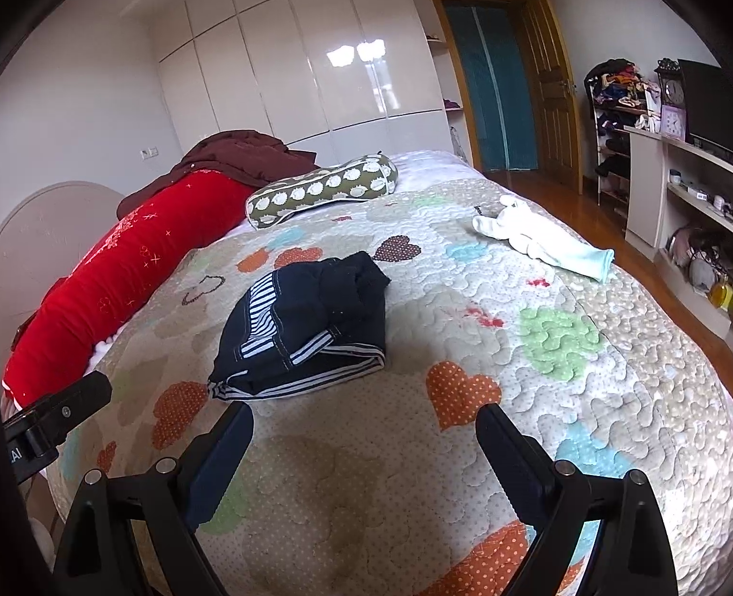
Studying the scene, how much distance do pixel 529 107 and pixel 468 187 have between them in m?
2.888

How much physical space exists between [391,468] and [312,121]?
2234 mm

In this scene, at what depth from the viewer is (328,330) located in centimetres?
24.2

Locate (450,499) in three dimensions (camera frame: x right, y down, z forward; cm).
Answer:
(4.9, 11.4, 13.5)

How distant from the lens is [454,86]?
2075 mm

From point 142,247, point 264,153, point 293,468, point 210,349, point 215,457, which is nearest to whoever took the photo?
point 215,457

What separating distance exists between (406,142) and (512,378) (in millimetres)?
2104

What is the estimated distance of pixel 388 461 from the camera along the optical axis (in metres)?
0.165

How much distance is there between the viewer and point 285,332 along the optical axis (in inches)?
9.31

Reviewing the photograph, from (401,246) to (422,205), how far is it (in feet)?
0.588

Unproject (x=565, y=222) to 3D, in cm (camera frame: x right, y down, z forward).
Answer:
(126.7, -51.2, 152.0)

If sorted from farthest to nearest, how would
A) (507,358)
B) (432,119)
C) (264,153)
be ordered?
(432,119), (264,153), (507,358)

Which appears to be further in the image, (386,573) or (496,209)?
(496,209)

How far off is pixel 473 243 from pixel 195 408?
1.254 feet

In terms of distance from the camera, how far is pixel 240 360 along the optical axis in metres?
0.231

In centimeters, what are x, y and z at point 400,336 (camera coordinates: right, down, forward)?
(3.1, 3.4, 26.1)

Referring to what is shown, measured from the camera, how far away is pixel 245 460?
0.186 metres

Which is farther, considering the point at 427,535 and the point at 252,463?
the point at 252,463

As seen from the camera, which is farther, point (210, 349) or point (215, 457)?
point (210, 349)

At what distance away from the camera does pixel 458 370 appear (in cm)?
21.5

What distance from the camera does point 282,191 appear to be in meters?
0.717

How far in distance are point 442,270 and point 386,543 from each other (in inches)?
11.15

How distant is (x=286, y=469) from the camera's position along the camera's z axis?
17.5 cm
